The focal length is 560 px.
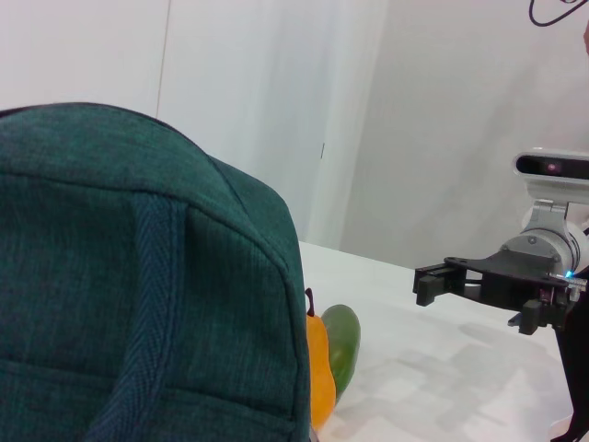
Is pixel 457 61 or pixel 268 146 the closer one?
pixel 268 146

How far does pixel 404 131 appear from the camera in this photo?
1659mm

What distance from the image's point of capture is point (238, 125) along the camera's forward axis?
1005 millimetres

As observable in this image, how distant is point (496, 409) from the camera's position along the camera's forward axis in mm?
501

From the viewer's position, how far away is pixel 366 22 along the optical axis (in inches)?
59.46

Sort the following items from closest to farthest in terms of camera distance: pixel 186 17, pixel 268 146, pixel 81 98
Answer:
pixel 81 98 < pixel 186 17 < pixel 268 146

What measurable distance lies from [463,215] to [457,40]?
1.635 ft

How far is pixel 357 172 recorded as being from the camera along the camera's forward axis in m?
1.710

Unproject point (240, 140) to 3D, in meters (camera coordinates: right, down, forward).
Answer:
(-0.088, -0.153, 1.026)

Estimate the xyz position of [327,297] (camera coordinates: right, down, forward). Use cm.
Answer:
(4.8, 9.4, 70.9)

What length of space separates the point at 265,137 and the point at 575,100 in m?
0.952

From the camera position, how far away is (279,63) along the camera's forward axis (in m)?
1.097

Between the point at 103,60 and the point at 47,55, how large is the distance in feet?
0.273

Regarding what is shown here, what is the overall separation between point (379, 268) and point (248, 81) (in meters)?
0.404

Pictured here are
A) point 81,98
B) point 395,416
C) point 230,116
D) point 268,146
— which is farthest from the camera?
point 268,146

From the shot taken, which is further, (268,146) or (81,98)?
(268,146)

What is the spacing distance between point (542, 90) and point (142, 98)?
48.43 inches

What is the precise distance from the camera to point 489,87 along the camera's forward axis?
1595 mm

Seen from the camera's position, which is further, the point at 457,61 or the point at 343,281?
the point at 457,61

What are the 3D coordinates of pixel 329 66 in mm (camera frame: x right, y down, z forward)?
(96, -374, 1339)

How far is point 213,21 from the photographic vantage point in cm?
85.6

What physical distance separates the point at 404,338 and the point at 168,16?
51.4cm

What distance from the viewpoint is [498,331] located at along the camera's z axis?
71.3 cm
